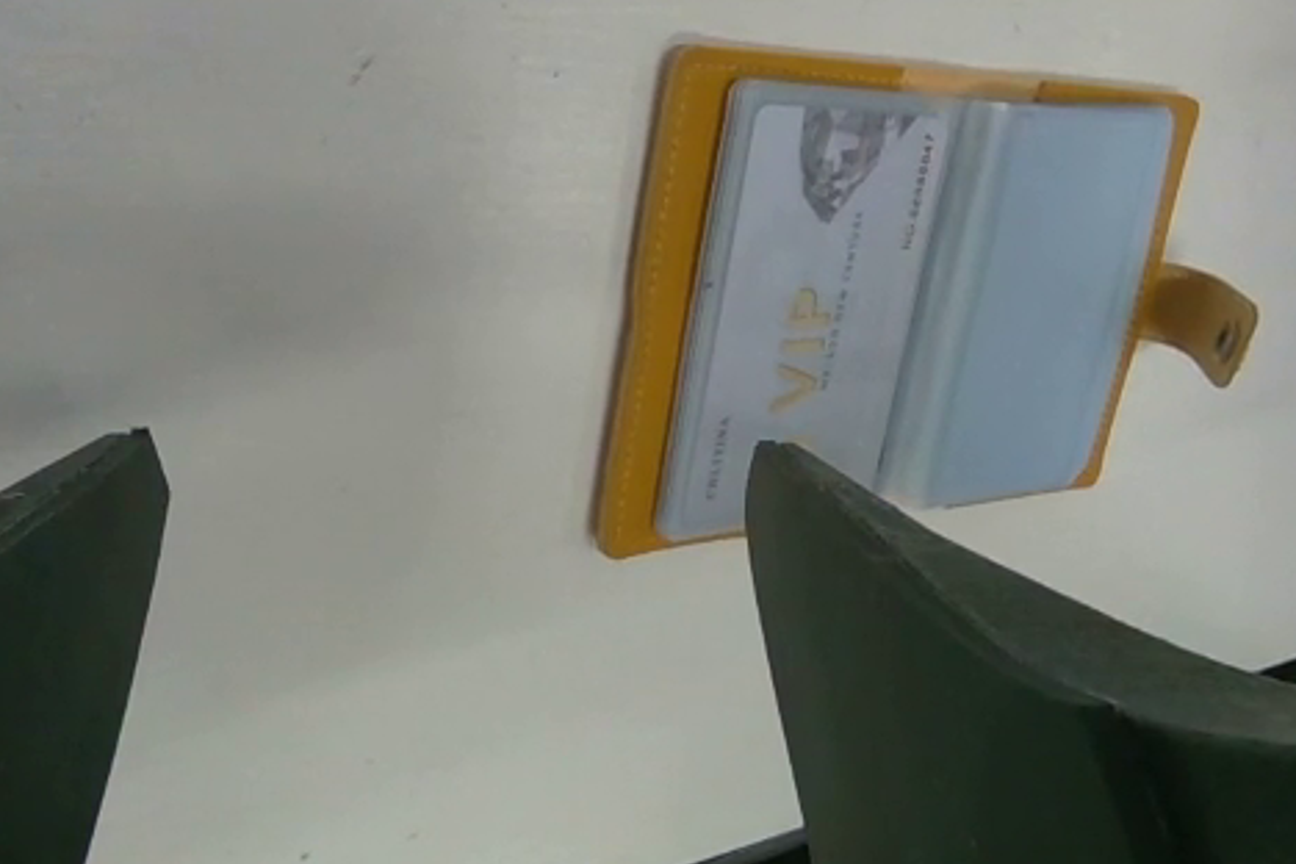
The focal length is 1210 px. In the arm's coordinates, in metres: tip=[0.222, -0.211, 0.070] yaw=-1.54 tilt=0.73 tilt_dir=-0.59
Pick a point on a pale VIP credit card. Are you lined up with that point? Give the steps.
Pale VIP credit card: pixel (834, 153)
Where the gripper would land if lowered vertically: (297, 318)
Error right in the image ≈ 0.109 m
Error up in the image ≈ 0.021 m
Image right, in the arm's axes = (cos(yaw), sin(yaw)) = (cos(-1.54), sin(-1.54)) = (0.031, -1.000)
Image up, in the arm's axes = (-sin(yaw), cos(yaw)) = (1.000, 0.031)
Move = error right × image right + error up × image up = 0.109 × (0.031, -1.000) + 0.021 × (1.000, 0.031) = (0.024, -0.108) m
Goal = tip + move = (0.222, -0.211) + (0.024, -0.108) = (0.246, -0.319) m
Length of the move = √(0.024² + (-0.108)²) = 0.111 m
Lined up (within 0.02 m)? 0.111 ≥ 0.02, so no
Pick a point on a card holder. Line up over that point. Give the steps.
Card holder: pixel (973, 306)
Where the gripper would land if lowered vertically: (297, 318)
Error right in the image ≈ 0.154 m
Error up in the image ≈ -0.017 m
Image right, in the arm's axes = (cos(yaw), sin(yaw)) = (cos(-1.54), sin(-1.54)) = (0.031, -1.000)
Image up, in the arm's axes = (-sin(yaw), cos(yaw)) = (1.000, 0.031)
Move = error right × image right + error up × image up = 0.154 × (0.031, -1.000) + (-0.017) × (1.000, 0.031) = (-0.012, -0.155) m
Goal = tip + move = (0.222, -0.211) + (-0.012, -0.155) = (0.210, -0.366) m
Length of the move = √((-0.012)² + (-0.155)²) = 0.155 m
Lined up to begin with (within 0.02 m)? 0.155 ≥ 0.02, so no
